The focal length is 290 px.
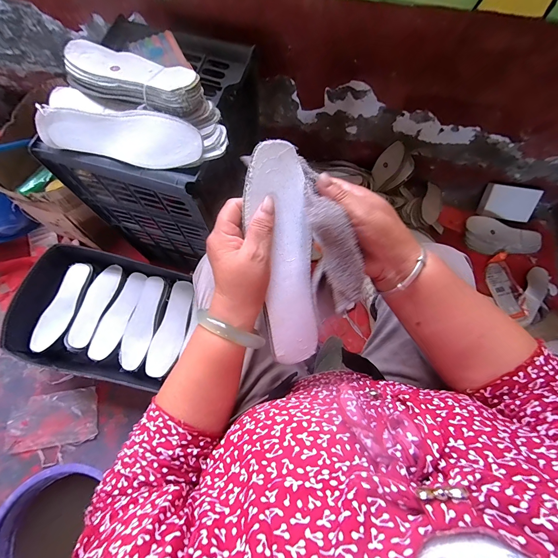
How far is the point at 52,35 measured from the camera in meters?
0.715

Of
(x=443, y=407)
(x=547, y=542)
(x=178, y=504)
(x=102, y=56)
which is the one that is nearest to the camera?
(x=547, y=542)

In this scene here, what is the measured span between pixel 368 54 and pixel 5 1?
0.839m

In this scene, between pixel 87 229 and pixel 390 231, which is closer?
pixel 390 231

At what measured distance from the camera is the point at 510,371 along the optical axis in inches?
10.71

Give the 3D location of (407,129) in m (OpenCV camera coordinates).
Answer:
(0.363, -0.423, 0.817)

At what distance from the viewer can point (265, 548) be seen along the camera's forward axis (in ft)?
0.519

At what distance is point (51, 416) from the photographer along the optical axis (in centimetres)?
76.2

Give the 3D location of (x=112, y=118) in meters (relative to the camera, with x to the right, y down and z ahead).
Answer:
(-0.245, -0.236, 0.425)

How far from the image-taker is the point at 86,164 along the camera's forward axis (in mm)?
465

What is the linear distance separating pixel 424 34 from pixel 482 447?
0.752 m

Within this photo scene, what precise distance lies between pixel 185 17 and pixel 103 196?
43.6 centimetres

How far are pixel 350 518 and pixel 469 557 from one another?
63mm

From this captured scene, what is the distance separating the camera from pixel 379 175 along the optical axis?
946 mm

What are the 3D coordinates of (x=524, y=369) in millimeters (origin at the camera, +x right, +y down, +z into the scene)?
(229, 85, 270)

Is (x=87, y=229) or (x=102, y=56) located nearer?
(x=102, y=56)

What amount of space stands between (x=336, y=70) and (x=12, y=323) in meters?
0.966

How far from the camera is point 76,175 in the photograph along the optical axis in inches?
20.23

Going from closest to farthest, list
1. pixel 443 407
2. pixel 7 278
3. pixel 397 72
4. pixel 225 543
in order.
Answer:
pixel 225 543 < pixel 443 407 < pixel 397 72 < pixel 7 278

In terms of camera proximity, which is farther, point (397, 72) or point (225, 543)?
point (397, 72)

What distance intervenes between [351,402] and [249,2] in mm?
759

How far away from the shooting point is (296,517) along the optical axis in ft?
0.573

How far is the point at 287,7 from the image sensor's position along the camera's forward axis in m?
0.589
